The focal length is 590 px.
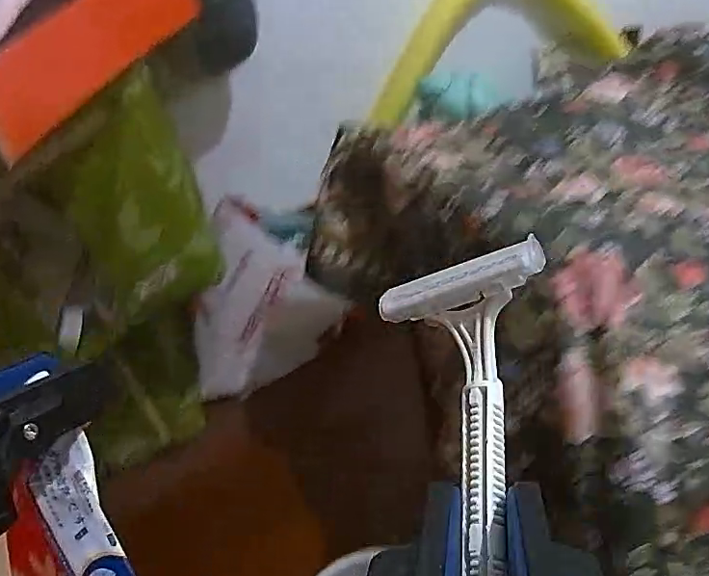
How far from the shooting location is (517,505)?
0.344 feet

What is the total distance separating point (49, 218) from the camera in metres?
0.606

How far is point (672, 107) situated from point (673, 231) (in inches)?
8.89

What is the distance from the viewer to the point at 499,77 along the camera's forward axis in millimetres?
1205

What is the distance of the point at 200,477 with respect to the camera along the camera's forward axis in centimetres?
91.6

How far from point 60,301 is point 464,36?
2.946 ft

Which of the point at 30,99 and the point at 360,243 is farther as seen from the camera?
the point at 360,243

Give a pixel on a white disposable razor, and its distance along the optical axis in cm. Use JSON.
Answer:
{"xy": [481, 394], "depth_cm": 13.6}

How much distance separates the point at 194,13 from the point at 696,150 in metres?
0.527

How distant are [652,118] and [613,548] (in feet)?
1.331

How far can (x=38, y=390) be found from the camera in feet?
0.568

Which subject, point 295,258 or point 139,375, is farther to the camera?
point 295,258

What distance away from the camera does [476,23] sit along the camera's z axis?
1.114 meters

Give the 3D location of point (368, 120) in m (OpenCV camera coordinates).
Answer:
(0.020, -0.341, 1.185)

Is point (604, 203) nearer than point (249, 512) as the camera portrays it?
Yes

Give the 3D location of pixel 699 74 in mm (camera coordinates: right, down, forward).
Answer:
(378, -258, 566)

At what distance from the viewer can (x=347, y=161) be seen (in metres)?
0.619

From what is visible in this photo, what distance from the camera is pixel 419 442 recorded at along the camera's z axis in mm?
878
